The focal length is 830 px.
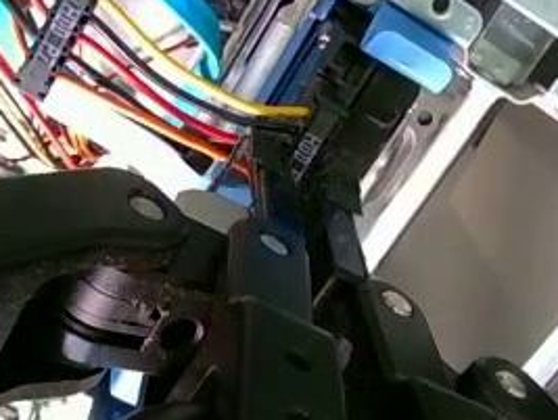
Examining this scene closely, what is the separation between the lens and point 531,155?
0.256 m

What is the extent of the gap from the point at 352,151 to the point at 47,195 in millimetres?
81

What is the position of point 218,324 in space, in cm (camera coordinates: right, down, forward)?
(-0.8, 1.4, 10.2)

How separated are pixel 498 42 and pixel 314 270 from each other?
0.207 feet

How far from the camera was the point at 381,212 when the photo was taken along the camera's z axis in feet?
0.572

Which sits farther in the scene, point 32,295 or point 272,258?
point 272,258

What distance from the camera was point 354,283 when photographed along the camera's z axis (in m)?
0.128

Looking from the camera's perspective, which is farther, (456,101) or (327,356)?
(456,101)

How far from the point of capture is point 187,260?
0.116 meters

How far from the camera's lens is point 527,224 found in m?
0.231

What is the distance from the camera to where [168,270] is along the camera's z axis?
11.2cm

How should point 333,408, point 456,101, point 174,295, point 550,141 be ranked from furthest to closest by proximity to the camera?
point 550,141, point 456,101, point 174,295, point 333,408

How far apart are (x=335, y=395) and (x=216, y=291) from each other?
29 millimetres

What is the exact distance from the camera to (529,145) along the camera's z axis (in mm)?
262

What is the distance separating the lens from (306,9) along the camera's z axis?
0.552ft

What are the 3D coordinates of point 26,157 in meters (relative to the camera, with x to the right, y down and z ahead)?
(-0.096, -0.020, 0.313)

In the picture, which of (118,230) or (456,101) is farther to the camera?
(456,101)

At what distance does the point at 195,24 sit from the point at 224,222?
0.282 ft

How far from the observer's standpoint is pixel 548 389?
0.173 metres

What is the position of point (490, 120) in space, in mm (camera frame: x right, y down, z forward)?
(78, -33, 313)

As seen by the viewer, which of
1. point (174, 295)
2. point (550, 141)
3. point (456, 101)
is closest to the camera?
point (174, 295)

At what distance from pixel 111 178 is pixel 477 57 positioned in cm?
8.4

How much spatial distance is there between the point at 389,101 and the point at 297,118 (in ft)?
0.060
